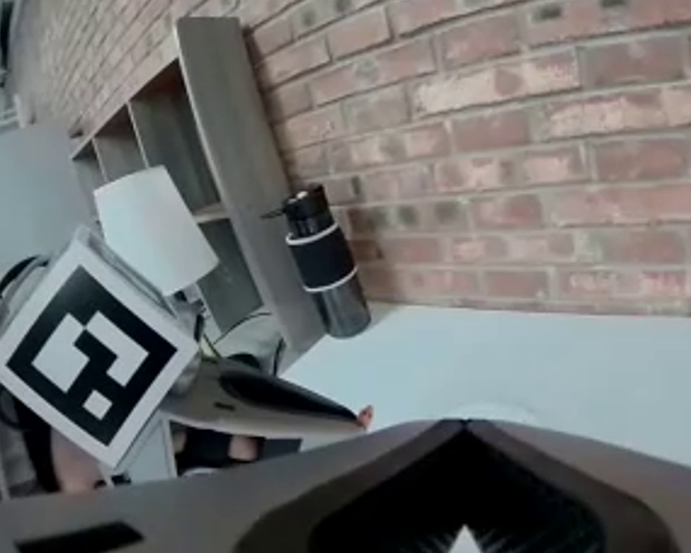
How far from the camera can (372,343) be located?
0.602 metres

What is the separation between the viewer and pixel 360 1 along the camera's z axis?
447mm

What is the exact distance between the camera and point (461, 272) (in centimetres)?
55.9

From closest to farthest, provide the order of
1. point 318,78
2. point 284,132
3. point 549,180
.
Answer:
point 549,180 < point 318,78 < point 284,132

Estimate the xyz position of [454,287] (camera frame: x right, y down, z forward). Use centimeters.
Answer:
(17.5, 2.0, 58.1)

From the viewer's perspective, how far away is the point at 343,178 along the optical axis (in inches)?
24.52

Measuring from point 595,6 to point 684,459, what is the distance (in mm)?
477

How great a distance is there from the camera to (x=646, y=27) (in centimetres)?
24.4

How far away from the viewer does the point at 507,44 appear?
0.353m

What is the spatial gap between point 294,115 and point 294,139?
0.045 metres

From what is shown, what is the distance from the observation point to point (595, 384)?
1.132 ft

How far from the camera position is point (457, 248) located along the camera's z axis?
1.778ft

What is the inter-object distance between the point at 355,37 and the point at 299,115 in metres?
0.178

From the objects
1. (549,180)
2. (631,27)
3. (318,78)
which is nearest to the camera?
(631,27)

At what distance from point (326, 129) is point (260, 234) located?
0.683ft

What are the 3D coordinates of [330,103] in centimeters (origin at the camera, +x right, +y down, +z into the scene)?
(-3.4, -27.5, 56.5)

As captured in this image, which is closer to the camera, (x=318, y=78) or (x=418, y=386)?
(x=418, y=386)

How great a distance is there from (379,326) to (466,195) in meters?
0.276

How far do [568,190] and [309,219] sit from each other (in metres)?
0.374

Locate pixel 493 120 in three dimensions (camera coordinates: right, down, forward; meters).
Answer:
(0.179, -0.199, 0.411)

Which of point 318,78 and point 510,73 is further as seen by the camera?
point 318,78

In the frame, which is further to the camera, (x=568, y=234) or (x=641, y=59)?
(x=568, y=234)

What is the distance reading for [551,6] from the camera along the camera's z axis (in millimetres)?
299
